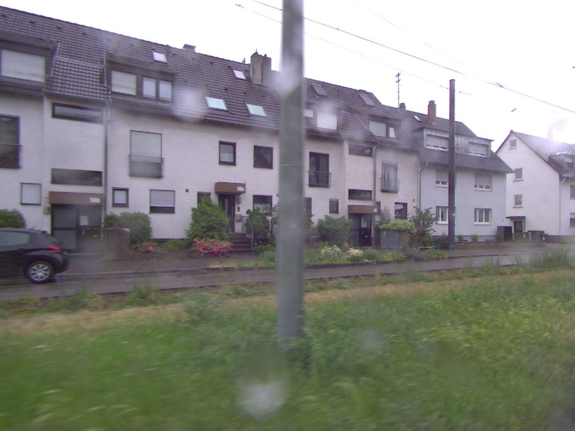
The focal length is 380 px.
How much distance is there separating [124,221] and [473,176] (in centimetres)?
2645

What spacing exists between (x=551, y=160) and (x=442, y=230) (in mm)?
17854

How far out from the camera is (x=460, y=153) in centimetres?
2999

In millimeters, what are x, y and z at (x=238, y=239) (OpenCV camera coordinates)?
(-2537, 1230, 19936)

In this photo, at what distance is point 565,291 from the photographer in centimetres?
682

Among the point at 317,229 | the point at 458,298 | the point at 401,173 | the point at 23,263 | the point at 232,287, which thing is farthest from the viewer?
the point at 401,173

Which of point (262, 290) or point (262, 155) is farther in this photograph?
point (262, 155)

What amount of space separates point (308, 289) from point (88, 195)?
1280 centimetres

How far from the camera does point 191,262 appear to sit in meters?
15.5

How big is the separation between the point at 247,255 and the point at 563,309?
13.9 meters

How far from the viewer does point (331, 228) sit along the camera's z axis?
2241 cm

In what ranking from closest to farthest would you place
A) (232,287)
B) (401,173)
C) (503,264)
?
(232,287) → (503,264) → (401,173)

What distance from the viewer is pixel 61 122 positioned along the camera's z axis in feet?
57.1

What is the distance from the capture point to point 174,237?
18885 millimetres

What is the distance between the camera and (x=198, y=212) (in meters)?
19.2

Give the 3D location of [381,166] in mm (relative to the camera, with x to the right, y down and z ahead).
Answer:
(6711, -3345, 26599)

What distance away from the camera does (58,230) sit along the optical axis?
57.0 ft

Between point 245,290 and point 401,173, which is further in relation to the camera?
point 401,173

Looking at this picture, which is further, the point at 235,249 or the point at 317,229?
the point at 317,229

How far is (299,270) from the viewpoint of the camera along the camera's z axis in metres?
3.90

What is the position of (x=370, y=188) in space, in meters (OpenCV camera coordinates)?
(5.60, -1.75, 25.02)

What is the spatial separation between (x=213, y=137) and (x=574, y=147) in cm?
4551

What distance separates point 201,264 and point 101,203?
21.6ft
